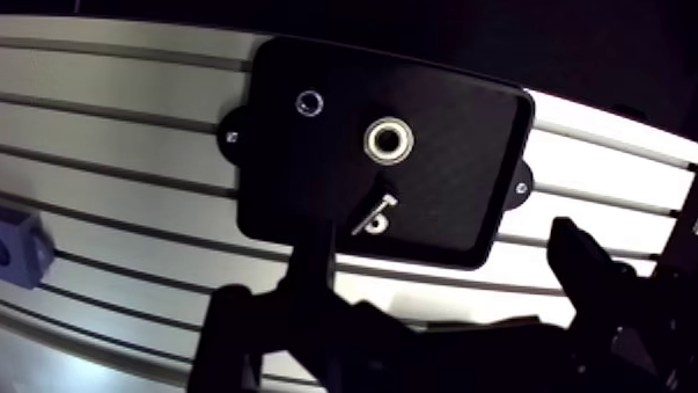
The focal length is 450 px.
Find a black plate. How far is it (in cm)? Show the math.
Location: (310, 175)
Edges: (220, 128), (510, 180)
Size in the image = √((510 − 220)² + (180 − 128)²) = 295 px
True size ≈ 21.9 cm
Distance = focal length × true size ÷ size in the image = 450 × 21.9 ÷ 295 = 33.4 cm
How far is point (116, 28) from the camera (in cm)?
28.4
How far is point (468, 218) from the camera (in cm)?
34.5
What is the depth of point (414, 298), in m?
0.380
